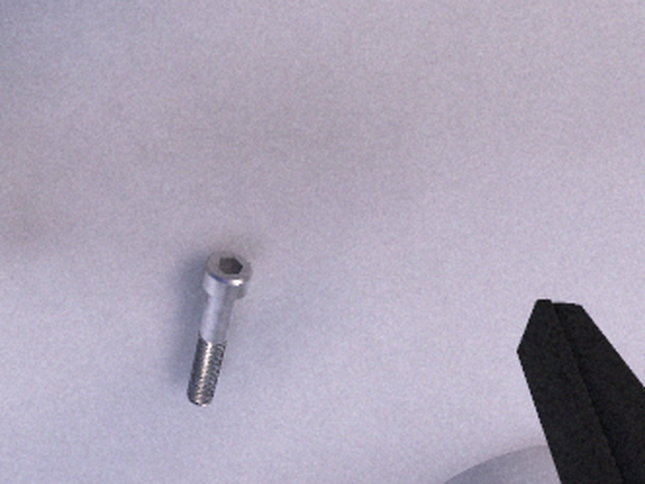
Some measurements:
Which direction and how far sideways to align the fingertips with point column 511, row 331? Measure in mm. right 53 millimetres
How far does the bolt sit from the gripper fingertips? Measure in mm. about 15 millimetres
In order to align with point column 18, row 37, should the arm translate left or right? left
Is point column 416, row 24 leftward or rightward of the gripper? right
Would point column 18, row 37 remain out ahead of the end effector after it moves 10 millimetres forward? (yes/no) yes
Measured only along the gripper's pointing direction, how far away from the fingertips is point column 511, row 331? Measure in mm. about 26 millimetres
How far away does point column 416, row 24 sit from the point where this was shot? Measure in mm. about 105 millimetres
